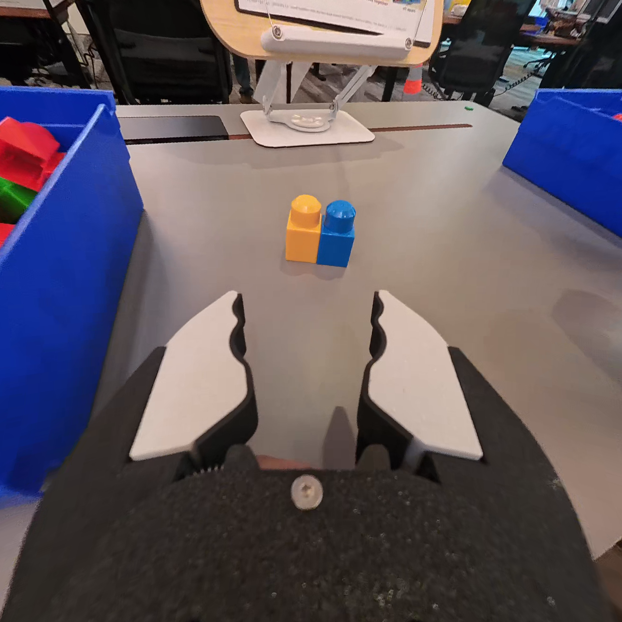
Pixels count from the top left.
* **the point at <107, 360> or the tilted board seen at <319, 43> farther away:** tilted board seen at <319, 43>
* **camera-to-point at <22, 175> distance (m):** 0.213
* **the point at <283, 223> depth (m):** 0.305
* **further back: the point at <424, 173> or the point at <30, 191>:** point at <424, 173>
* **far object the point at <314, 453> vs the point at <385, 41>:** point at <385, 41>
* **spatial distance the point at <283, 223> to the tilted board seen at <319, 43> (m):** 0.235
